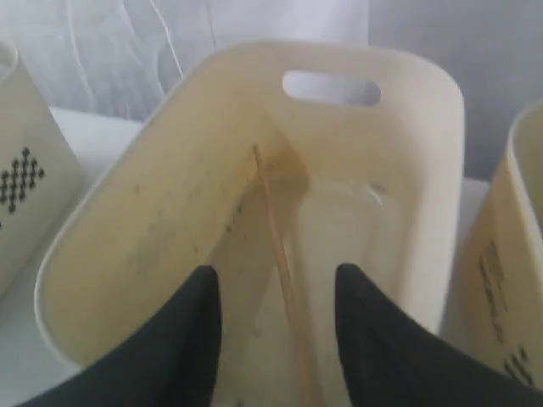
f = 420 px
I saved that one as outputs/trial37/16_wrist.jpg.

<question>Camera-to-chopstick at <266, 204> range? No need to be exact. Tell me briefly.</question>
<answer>383 millimeters.</answer>
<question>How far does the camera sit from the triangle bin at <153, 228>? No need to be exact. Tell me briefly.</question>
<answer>282 millimeters, roughly.</answer>
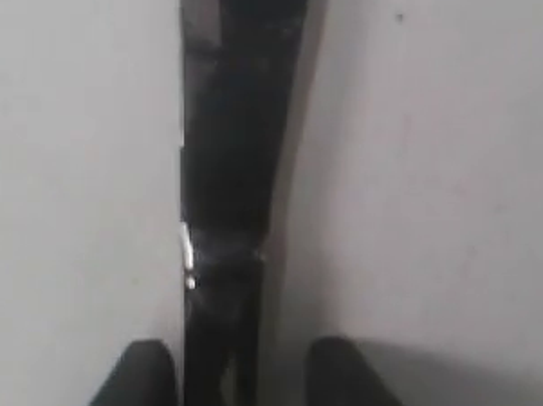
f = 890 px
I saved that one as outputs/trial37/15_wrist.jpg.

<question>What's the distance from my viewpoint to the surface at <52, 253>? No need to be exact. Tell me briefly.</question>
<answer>117 millimeters.</answer>
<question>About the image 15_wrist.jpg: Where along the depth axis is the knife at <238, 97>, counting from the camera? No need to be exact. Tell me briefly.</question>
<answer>Somewhere near 109 millimeters.</answer>
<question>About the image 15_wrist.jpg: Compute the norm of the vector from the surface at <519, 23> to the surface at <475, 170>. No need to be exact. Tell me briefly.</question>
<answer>Straight line: 18 millimeters.</answer>
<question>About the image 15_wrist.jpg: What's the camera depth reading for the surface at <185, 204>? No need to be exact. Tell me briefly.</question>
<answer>Somewhere near 113 millimeters.</answer>
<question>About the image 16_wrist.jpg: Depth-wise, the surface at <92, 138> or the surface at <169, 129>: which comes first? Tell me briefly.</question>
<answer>That's the surface at <169, 129>.</answer>
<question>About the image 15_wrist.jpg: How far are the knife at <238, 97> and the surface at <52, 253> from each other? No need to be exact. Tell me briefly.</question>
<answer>33 millimeters or so.</answer>
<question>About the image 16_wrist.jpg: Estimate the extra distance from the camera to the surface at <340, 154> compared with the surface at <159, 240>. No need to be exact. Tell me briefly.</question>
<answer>It's 79 millimeters farther away.</answer>
